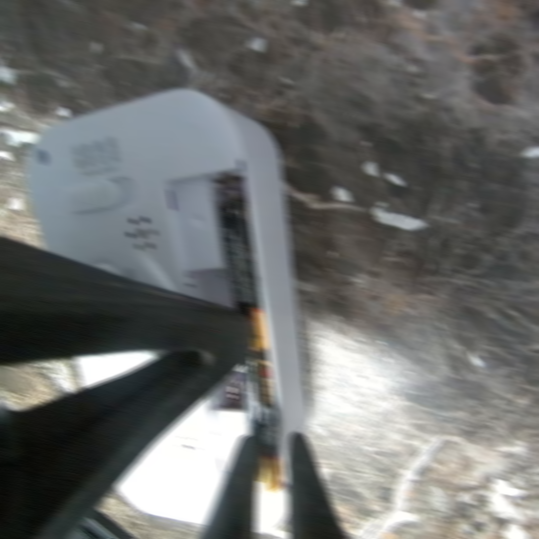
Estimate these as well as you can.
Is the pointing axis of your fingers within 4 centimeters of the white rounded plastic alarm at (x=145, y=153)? No
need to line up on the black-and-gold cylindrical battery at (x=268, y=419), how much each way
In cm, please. 0.1 centimeters left, 0.4 centimeters up
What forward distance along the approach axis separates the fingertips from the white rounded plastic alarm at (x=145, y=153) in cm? 2.4 centimeters
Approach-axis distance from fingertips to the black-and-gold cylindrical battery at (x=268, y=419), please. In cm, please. 0.7 centimeters
